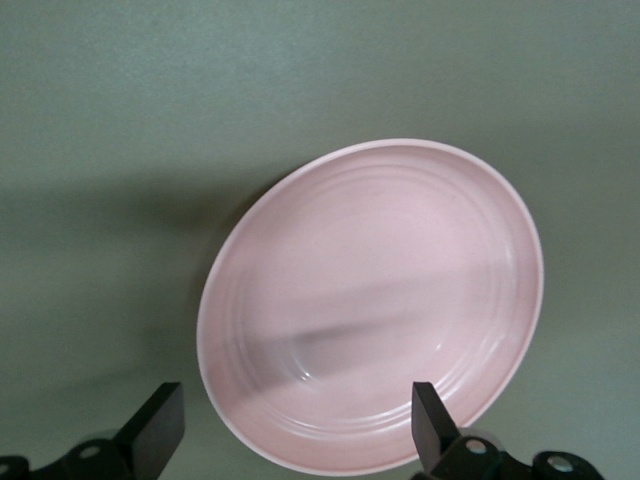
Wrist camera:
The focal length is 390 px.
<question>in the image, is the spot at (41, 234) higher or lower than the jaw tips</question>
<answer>higher</answer>
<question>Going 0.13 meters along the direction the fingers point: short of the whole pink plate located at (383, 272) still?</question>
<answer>no</answer>
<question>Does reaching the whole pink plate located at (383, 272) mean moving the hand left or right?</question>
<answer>right</answer>
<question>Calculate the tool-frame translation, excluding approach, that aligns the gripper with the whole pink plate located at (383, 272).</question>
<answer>right by 0.044 meters / up by 0.041 meters</answer>
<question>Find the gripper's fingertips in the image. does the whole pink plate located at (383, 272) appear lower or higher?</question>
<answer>higher</answer>
